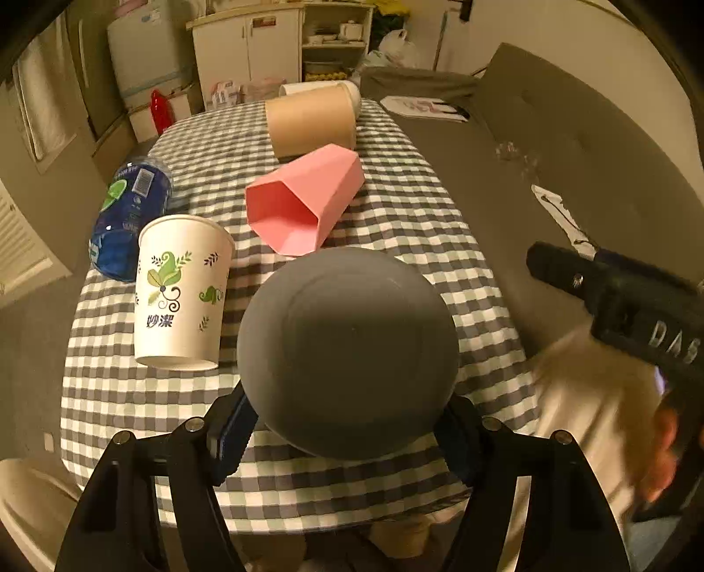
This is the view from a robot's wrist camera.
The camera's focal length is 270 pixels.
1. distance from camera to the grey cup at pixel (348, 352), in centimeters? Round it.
7 centimeters
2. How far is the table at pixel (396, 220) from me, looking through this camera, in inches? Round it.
9 inches
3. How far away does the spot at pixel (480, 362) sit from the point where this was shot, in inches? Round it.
7 inches
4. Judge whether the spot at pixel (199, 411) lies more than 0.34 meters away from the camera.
No
